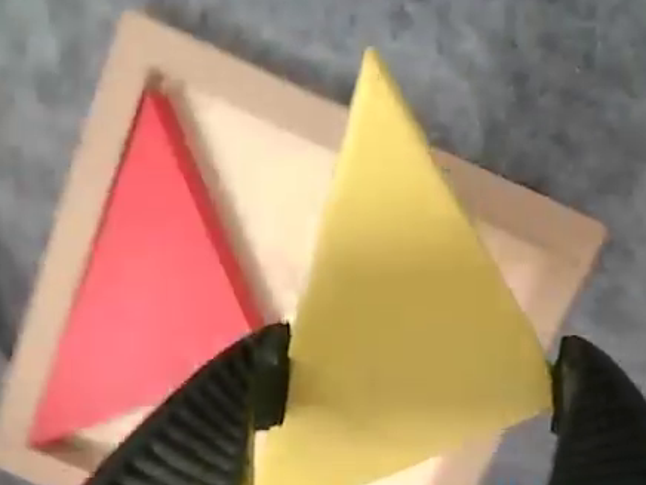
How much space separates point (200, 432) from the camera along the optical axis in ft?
0.315

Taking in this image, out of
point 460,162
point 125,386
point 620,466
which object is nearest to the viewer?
point 620,466

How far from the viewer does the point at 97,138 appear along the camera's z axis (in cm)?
16.5

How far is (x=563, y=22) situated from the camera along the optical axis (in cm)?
15.3

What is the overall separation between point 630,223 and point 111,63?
0.131 meters

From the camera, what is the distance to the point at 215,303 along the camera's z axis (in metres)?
0.168

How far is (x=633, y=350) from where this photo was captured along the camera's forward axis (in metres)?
0.168

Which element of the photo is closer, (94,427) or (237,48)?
(237,48)

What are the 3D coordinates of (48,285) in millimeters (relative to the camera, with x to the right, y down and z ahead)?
(-68, 11, 176)

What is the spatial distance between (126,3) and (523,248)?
11.2 centimetres

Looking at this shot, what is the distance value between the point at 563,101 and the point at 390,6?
0.047 m

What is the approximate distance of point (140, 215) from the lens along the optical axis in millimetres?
166

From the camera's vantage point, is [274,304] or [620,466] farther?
[274,304]

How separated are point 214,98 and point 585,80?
89 mm

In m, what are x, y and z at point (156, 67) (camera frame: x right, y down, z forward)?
(-0.038, -0.041, 0.161)

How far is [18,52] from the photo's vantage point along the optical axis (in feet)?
0.561

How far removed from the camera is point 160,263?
6.62 inches

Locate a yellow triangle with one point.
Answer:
(403, 269)
